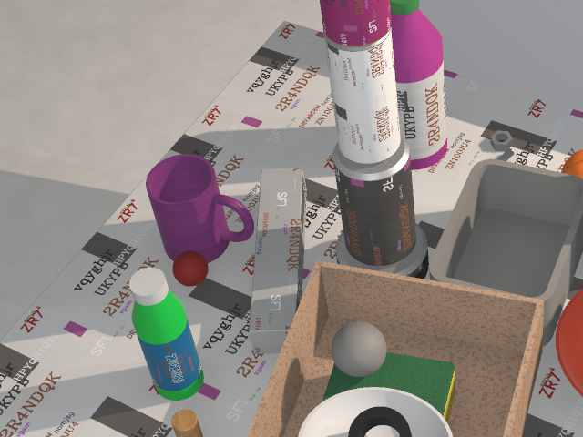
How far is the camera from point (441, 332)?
1155 mm

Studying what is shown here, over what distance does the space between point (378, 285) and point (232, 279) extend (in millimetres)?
169

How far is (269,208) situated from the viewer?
4.086 ft

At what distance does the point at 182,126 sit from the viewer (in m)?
2.319

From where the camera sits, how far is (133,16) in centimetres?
254.6

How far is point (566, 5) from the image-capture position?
151.0 centimetres

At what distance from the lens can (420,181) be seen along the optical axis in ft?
4.240

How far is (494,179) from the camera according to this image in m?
1.221

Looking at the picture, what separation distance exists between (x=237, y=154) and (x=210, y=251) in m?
0.145

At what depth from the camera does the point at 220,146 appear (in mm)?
1361

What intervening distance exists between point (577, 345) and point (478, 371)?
0.088 m

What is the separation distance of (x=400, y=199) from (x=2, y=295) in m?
1.142

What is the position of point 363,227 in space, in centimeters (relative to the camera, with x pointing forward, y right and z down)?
(113.8, 6.4, 0.8)

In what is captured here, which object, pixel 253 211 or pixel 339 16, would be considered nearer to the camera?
pixel 339 16

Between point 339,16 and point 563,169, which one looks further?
point 563,169

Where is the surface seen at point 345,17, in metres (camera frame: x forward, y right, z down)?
(0.970, 0.041, -0.150)

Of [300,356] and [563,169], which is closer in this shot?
[300,356]
